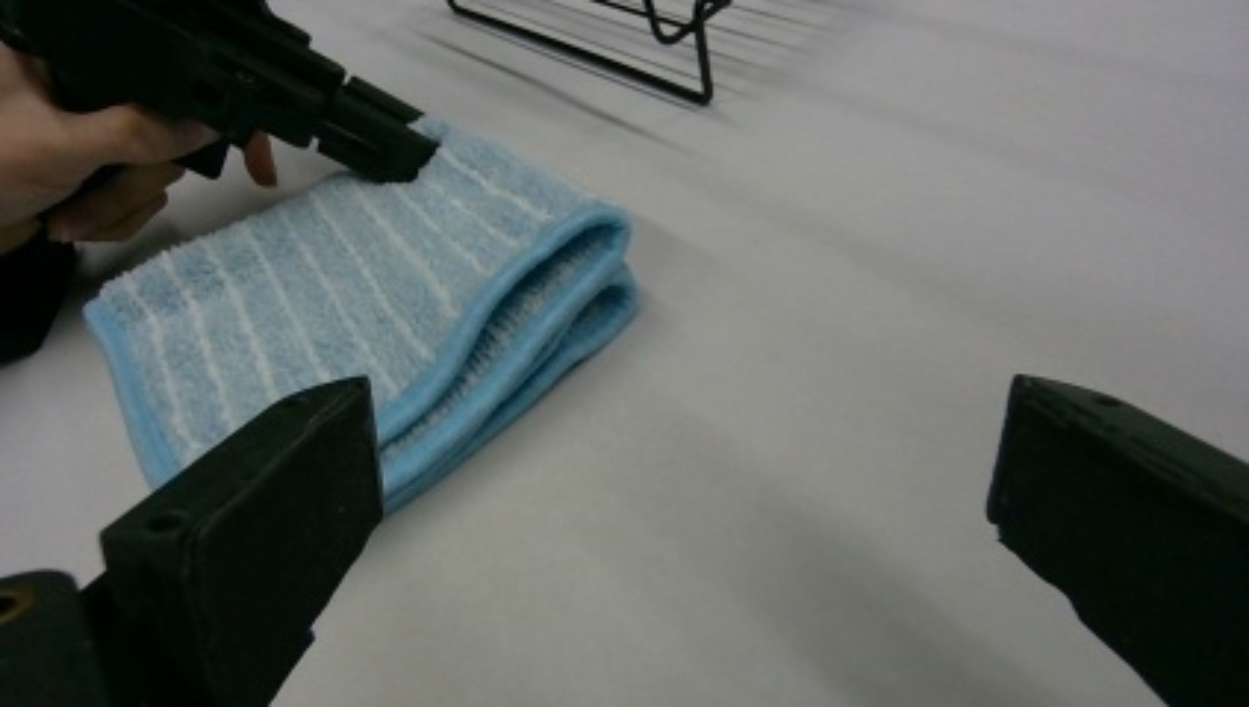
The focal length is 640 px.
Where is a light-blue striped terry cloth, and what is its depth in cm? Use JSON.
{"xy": [443, 287], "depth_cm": 18.6}
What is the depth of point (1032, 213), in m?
0.19
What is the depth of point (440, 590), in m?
0.16
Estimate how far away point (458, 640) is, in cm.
15.0
